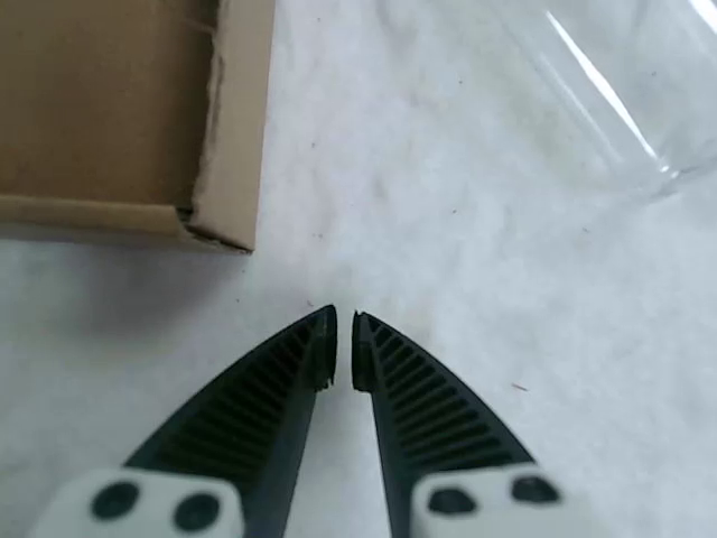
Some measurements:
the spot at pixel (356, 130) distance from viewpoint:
159 mm.
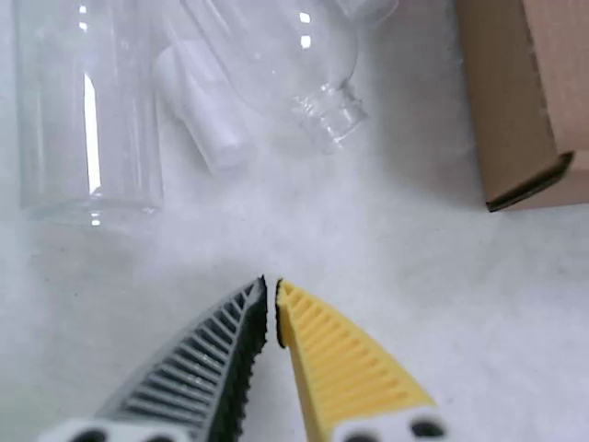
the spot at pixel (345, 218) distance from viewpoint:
157 mm.
